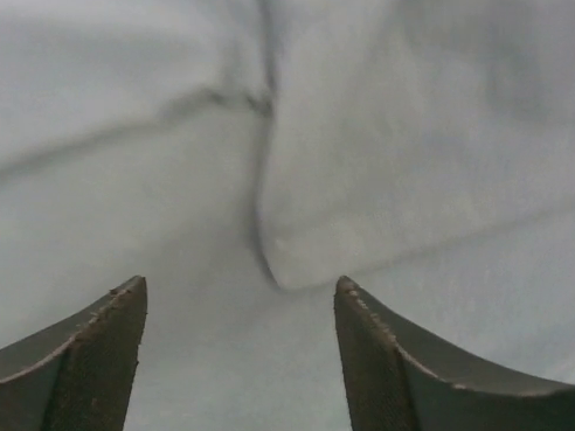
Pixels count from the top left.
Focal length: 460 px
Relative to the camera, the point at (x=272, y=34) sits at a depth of 22.7 centimeters.
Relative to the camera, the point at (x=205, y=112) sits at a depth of 22.4 centimeters.
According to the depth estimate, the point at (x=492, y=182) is 24.8 centimeters from the camera.
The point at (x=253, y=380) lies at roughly 23.3 centimeters from the camera.
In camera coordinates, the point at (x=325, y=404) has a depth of 23.8 centimeters.
